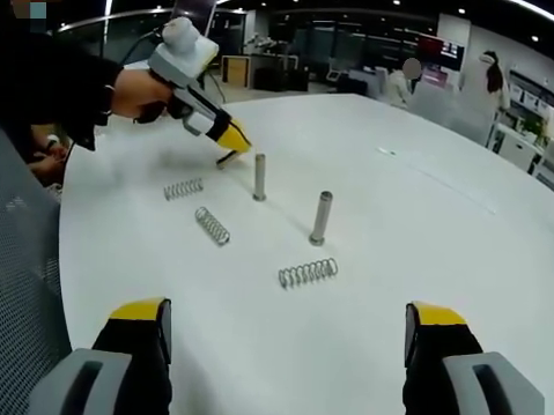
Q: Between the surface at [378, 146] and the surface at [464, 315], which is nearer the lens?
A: the surface at [464, 315]
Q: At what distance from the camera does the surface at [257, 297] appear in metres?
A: 0.194 m
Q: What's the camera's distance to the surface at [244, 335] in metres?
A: 0.165 m
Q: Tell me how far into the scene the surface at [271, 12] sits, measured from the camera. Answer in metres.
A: 4.631 m
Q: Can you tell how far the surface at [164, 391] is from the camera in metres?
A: 0.066 m
